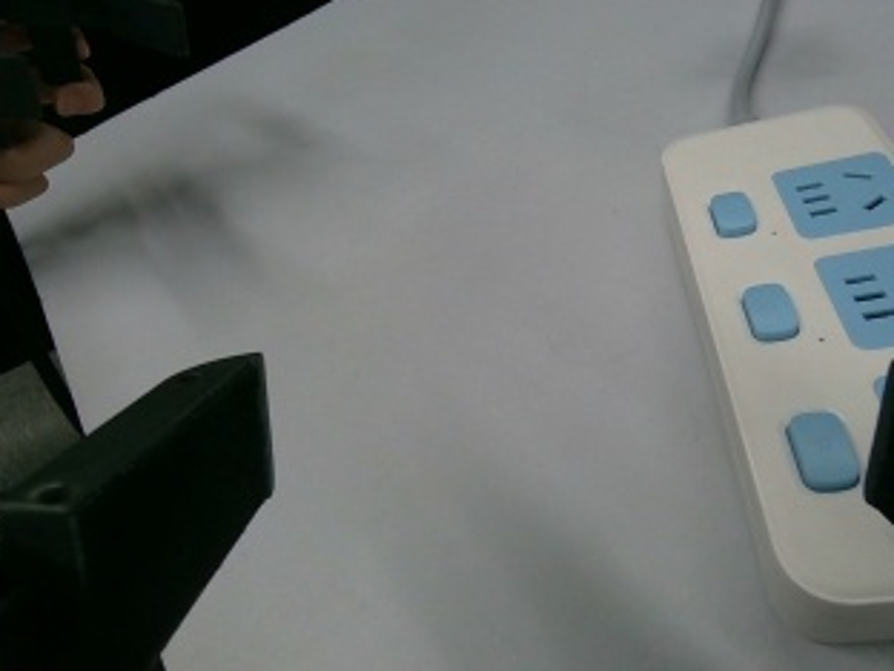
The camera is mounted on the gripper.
Estimate the blue switch at (823, 448)'s real width, not how big it looks in the image.
13 mm

Find the distance between the power strip at (840, 279) and the camera.
166 mm

How much does the blue switch at (823, 448) measure along its longest side?
18 mm

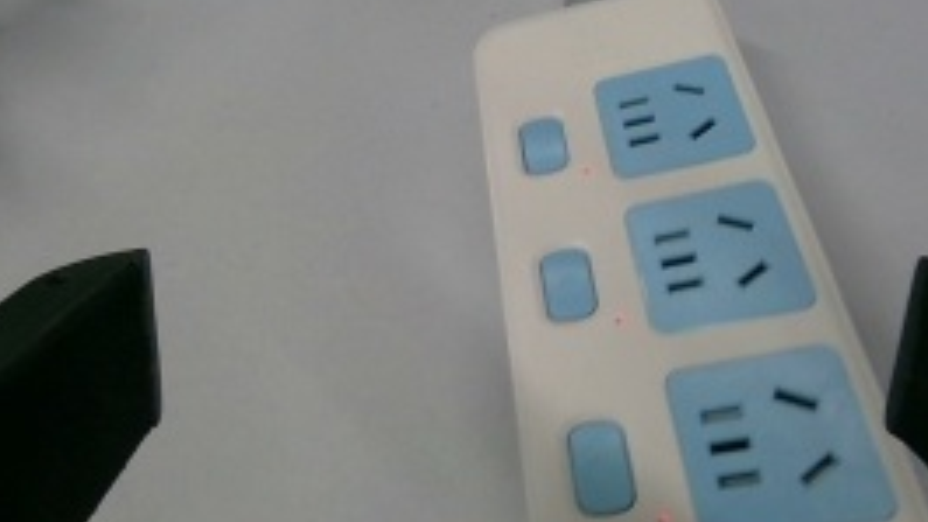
Find the distance between the white power strip at (730, 513) and the camera.
139 mm

